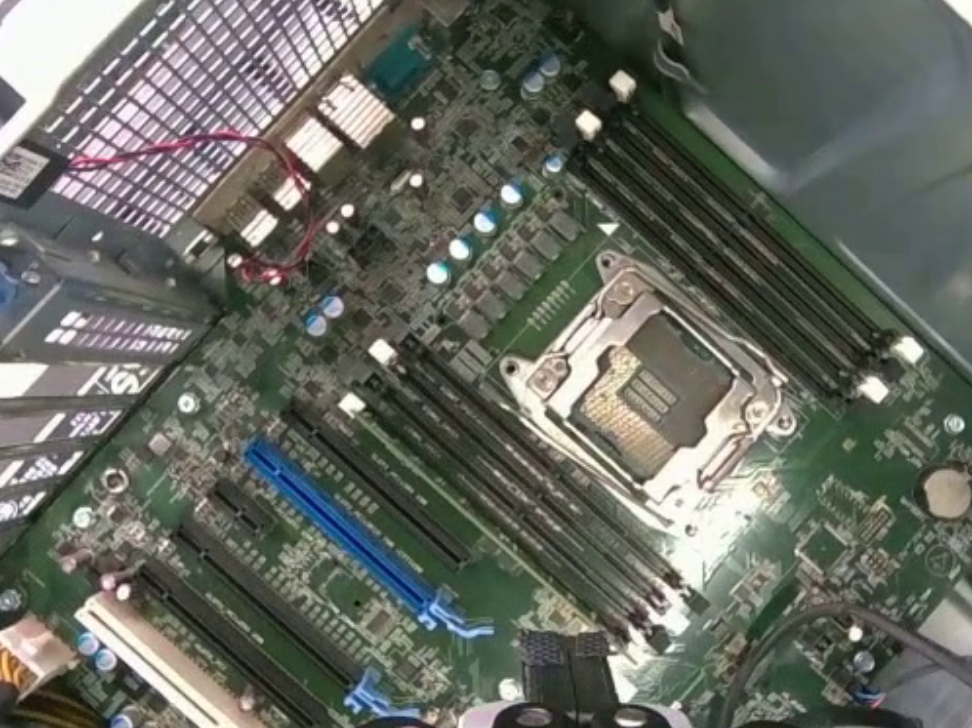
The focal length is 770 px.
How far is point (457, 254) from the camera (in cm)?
29.3
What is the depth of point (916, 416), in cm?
31.0
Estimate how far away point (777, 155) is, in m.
0.285
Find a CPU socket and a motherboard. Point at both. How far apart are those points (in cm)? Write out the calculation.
CPU socket: at (656, 399), depth ≈ 30.4 cm
Motherboard: at (561, 385), depth ≈ 29.6 cm
Offset across the image ≈ 3.8 cm
Depth offset = 30.4 − 29.6 = 0.8 cm
Straight-line distance = √(offset across the image² + depth offset²) = √(3.8² + 0.8²) = 3.9 cm
